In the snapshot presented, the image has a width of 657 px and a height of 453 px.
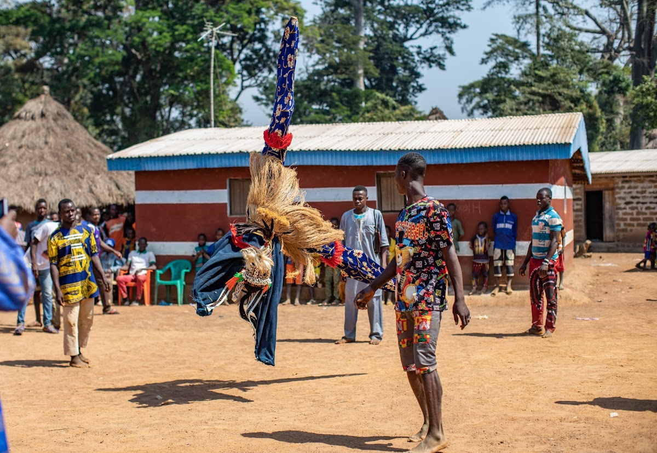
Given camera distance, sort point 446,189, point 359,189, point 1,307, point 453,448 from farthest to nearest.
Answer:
point 446,189
point 359,189
point 453,448
point 1,307

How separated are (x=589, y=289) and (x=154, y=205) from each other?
8.85m

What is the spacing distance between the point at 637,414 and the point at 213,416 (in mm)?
3255

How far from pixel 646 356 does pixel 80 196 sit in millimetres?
13758

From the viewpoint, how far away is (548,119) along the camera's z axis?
14062 millimetres

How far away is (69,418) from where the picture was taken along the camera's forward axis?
18.5 feet

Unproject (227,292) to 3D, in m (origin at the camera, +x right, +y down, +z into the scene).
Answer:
(-0.90, 0.59, 6.11)

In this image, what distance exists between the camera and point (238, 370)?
7352mm

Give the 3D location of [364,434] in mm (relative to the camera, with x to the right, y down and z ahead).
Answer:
(257, 1489, 4922)

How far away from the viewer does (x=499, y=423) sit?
5027 millimetres

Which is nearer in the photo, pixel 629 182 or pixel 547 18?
pixel 629 182

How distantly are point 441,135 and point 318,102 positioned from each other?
1994 cm

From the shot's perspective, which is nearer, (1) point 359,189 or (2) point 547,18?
(1) point 359,189

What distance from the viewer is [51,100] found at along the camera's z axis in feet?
63.7

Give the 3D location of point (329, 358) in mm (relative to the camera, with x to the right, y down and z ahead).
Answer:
(15, 1488, 7734)

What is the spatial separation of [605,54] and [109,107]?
949 inches

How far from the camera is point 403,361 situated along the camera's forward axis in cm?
464

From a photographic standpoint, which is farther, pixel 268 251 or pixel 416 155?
pixel 268 251

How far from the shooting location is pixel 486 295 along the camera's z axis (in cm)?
1212

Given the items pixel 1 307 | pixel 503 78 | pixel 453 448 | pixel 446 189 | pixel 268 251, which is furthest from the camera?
pixel 503 78

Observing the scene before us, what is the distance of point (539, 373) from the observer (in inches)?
255

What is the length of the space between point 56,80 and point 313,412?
28046mm

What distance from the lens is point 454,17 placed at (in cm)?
3791
